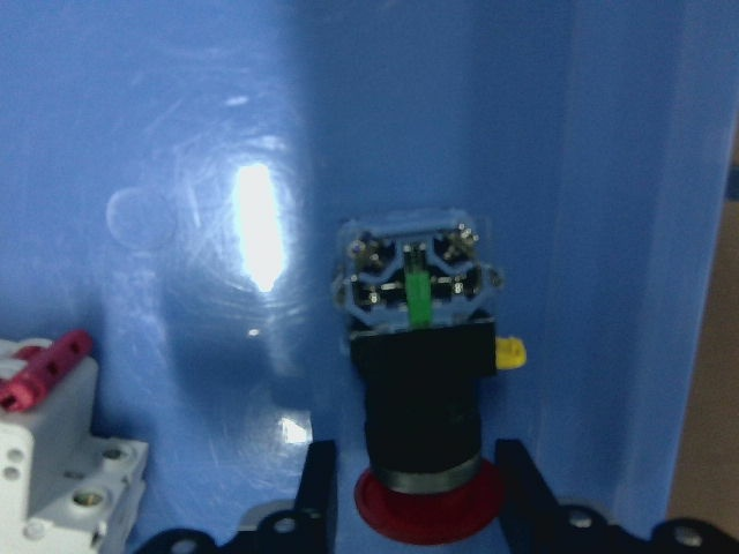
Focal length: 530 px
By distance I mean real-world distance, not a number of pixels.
<question>Please estimate how far the spot at pixel <699, 121> lies from the spot at pixel <635, 194>.</question>
<answer>Approx. 2.4cm</answer>
<question>What's the camera's distance to the spot at pixel <77, 353>?</question>
<answer>Approx. 13.4cm</answer>
<question>Quick one: depth of the spot at pixel <54, 179>?</question>
<answer>Approx. 12.9cm</answer>
<question>For this image, determine the depth of the spot at pixel <635, 194>.</question>
<answer>Approx. 14.3cm</answer>
<question>What's the 3D distance the spot at pixel <374, 396> to the spot at pixel <538, 495>?</question>
<answer>Approx. 4.4cm</answer>
<question>How far away from the viewer does the spot at pixel <538, 495> sit?</question>
<answer>Approx. 12.3cm</answer>
